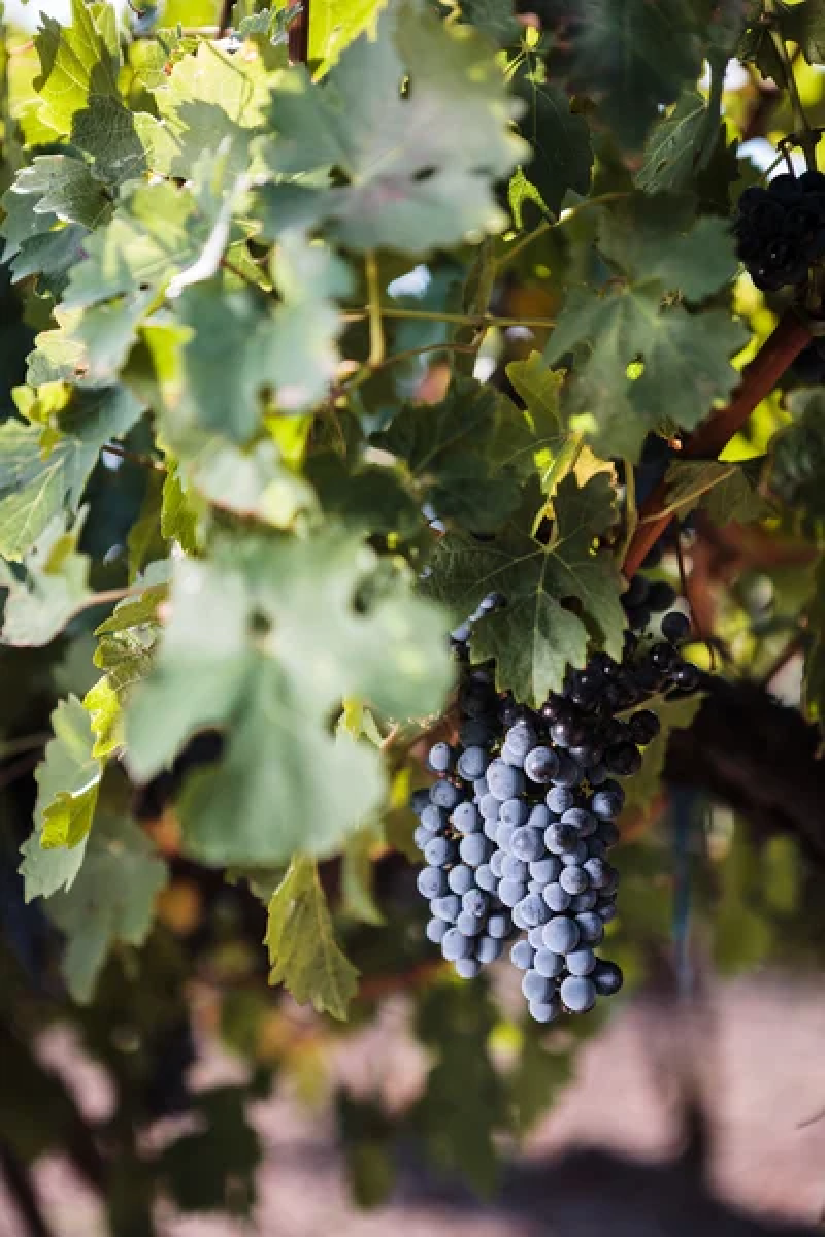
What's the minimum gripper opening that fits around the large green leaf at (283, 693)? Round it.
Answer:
11 cm.
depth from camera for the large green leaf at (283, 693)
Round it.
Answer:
63 cm.
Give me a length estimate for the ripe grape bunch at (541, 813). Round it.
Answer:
18 cm.
